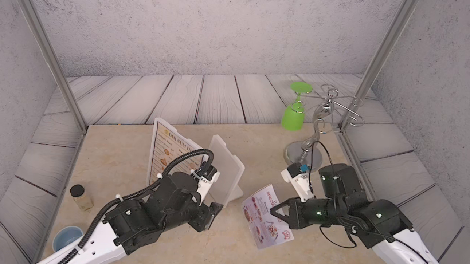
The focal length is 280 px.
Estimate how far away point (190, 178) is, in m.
0.539
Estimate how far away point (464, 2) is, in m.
0.701
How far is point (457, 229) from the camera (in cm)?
72.5
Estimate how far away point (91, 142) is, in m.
1.212
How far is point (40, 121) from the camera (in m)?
0.952
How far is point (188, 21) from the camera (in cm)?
92.7
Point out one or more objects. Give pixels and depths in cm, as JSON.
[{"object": "green plastic wine glass", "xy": [293, 115], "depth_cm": 102.4}, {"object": "small black-capped glass bottle", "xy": [77, 191], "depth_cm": 91.0}]
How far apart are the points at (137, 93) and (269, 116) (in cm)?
58.8
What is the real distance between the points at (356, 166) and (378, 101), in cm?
27.3
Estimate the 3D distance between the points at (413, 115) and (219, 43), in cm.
67.6
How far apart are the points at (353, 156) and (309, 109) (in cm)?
41.7
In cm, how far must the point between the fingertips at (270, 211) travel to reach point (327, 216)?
15.0
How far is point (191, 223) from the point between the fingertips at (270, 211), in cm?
22.1
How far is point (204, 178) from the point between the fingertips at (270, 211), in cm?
23.2
